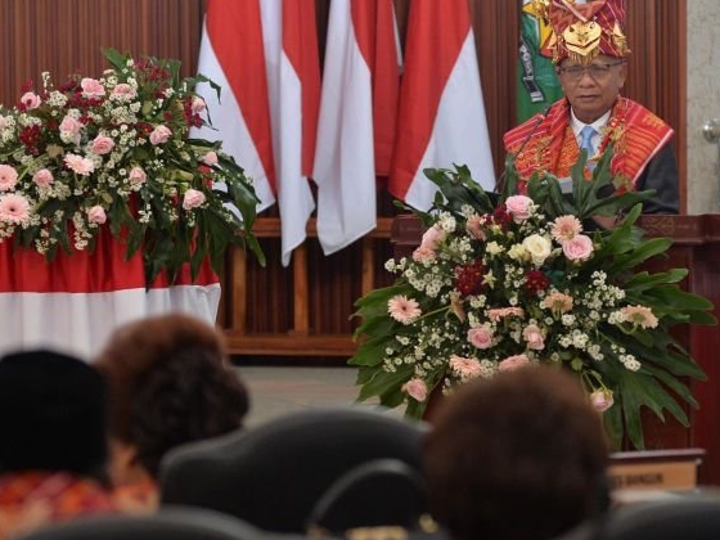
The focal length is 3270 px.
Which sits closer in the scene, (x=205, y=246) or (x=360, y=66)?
(x=205, y=246)

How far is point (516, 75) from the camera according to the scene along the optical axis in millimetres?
16894

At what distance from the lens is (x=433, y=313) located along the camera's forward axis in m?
8.94

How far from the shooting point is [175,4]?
1688cm

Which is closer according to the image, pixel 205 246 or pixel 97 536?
pixel 97 536

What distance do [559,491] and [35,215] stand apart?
6.55 m

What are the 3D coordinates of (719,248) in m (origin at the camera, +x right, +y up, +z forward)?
(1.02, 0.06, 9.24)

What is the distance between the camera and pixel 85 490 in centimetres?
385

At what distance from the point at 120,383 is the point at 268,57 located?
1195 centimetres

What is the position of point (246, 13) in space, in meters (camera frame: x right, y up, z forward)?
(-0.57, 1.28, 16.37)

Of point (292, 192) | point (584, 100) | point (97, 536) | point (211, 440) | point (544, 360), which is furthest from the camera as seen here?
point (292, 192)

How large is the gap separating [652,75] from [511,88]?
31.6 inches

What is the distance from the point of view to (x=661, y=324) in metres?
8.99

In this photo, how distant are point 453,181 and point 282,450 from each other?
486 centimetres

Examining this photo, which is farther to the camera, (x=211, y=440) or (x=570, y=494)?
(x=211, y=440)

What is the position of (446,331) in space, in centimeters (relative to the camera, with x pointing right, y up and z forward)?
(24, -17, 888)

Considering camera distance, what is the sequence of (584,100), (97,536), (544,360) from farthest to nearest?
(584,100) → (544,360) → (97,536)

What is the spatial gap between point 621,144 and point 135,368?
5.62 m

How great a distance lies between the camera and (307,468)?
4.55 m

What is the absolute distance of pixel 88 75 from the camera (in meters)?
16.8

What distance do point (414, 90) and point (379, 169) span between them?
47 cm

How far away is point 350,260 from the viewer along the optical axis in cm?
1710

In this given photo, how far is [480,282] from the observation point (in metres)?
8.73
